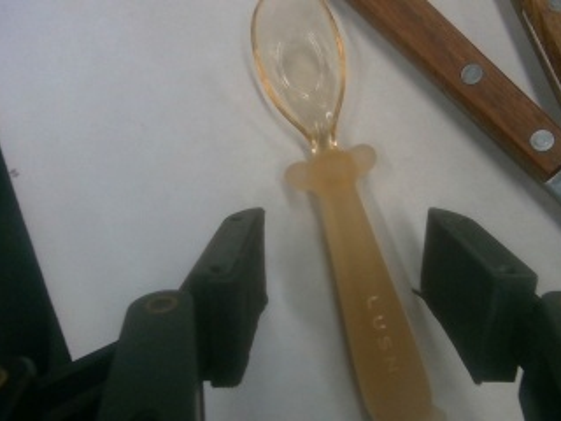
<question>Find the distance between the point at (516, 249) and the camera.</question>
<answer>4.3 inches</answer>
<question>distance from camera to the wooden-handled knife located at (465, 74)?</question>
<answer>4.2 inches</answer>
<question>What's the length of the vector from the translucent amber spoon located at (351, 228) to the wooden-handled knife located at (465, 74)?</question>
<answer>2.2 inches</answer>
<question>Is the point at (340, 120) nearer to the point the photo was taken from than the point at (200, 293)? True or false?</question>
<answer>false</answer>
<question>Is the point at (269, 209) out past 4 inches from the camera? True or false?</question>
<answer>true</answer>
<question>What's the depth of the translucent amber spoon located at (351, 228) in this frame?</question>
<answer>4.3 inches</answer>
